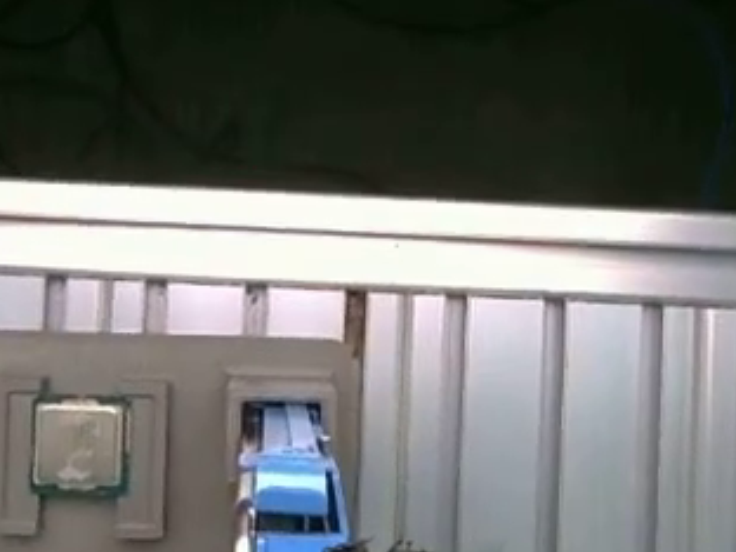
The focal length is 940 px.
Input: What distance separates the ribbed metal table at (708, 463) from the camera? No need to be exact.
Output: 389 mm, roughly.
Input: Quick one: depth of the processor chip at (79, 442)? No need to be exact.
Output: About 343 mm.
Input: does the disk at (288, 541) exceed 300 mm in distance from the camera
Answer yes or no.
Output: no
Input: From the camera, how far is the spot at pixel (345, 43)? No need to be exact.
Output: Approximately 1198 mm.
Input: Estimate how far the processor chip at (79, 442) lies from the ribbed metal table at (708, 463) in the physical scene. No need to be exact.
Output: The distance is about 247 mm.
